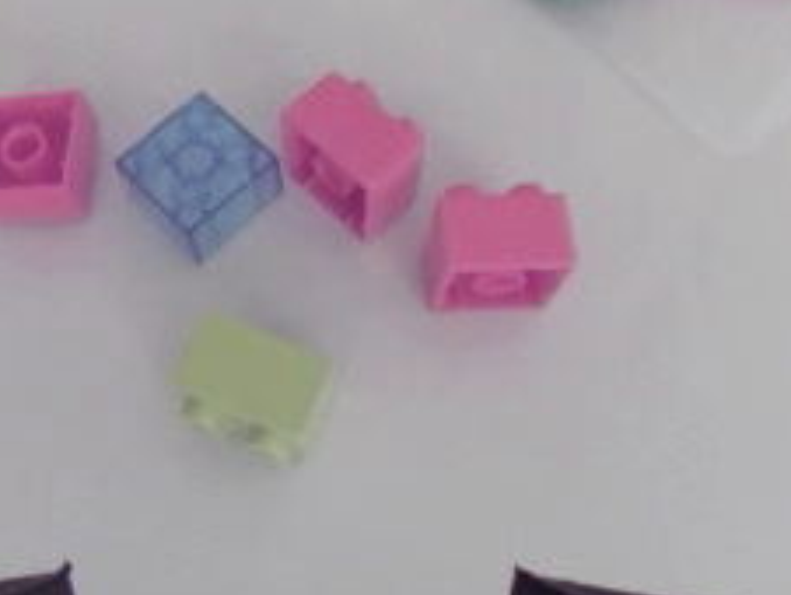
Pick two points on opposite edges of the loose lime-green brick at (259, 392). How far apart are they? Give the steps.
Real span ≈ 3.2 cm
Edges: (180, 361), (317, 415)
Span in the image = sqrt((317 - 180)^2 + (415 - 361)^2) = 147 px
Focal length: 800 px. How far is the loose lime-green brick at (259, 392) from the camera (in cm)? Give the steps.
Distance = focal length * real span / span in the image = 800 * 3.2 / 147 = 17.4 cm
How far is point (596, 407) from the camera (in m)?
0.198
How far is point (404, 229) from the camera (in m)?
0.211
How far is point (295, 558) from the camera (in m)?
0.193
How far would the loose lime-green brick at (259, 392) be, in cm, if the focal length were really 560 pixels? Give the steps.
Distance = focal length * real span / span in the image = 560 * 3.2 / 147 = 12.2 cm
